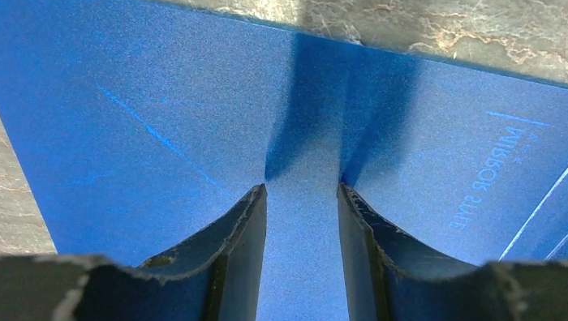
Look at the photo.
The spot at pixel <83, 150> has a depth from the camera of 0.169 metres.
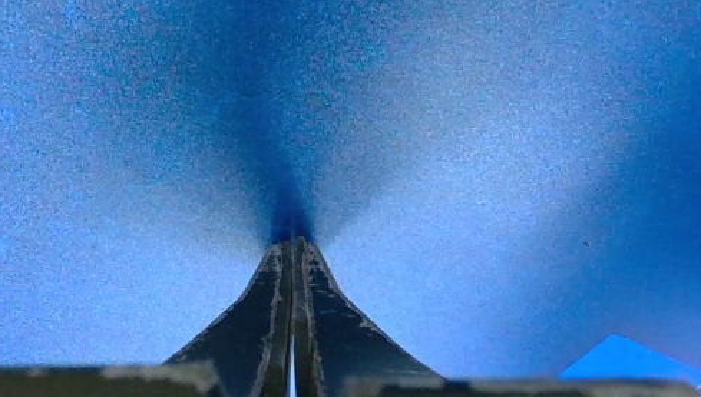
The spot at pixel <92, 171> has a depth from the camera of 0.128 metres.
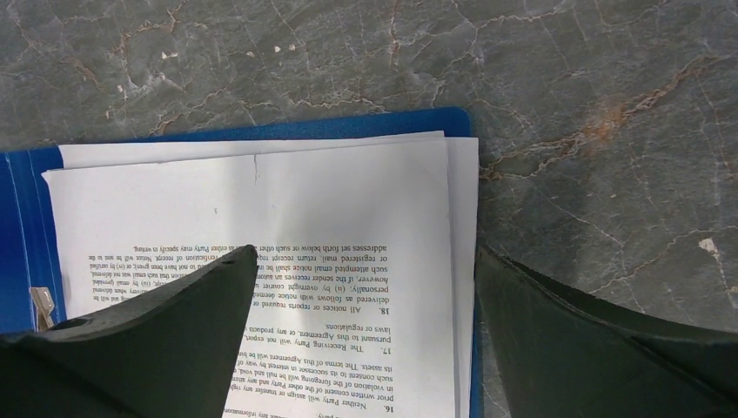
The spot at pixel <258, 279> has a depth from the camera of 0.182 metres.
